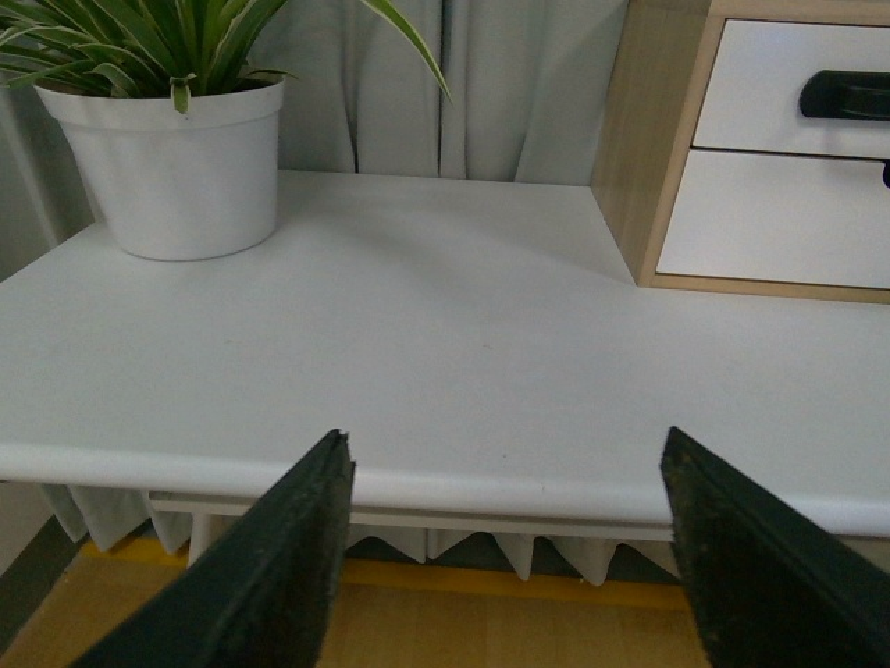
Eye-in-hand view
[INFO] the potted plant from gripper fingertips: 16.6 inches.
